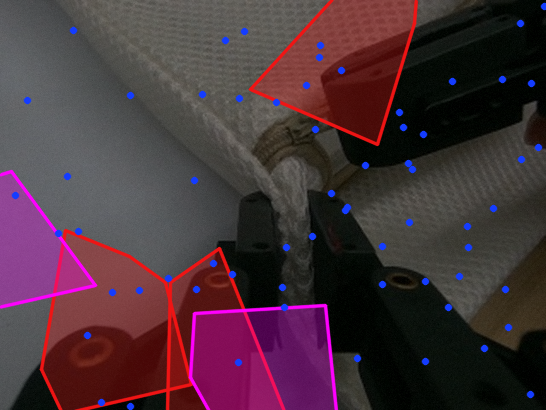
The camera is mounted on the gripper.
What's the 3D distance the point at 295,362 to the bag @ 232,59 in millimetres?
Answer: 130 millimetres
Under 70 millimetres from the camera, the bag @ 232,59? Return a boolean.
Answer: false
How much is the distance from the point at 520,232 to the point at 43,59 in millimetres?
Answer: 210 millimetres
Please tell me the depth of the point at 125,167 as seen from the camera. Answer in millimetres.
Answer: 134 millimetres
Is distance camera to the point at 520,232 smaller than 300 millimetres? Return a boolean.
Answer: true
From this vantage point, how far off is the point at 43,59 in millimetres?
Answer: 161 millimetres
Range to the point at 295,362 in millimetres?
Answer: 97 millimetres
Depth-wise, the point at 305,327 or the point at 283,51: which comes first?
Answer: the point at 305,327
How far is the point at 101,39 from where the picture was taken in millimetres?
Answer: 134 millimetres
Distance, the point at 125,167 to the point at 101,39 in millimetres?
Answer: 49 millimetres
